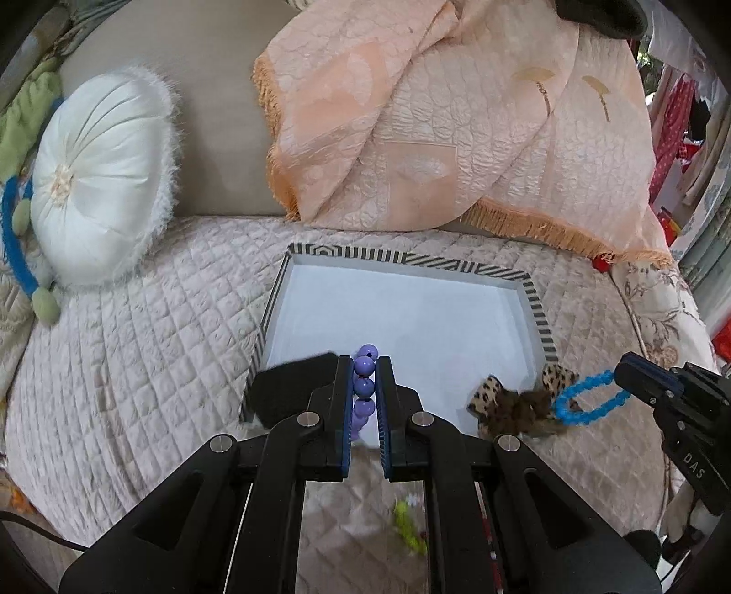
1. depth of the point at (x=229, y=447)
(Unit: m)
0.061
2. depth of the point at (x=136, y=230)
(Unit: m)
0.298
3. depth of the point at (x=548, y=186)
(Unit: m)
0.345
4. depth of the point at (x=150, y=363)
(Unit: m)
0.265
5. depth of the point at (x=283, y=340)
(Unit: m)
0.299
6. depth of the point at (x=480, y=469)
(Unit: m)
0.060
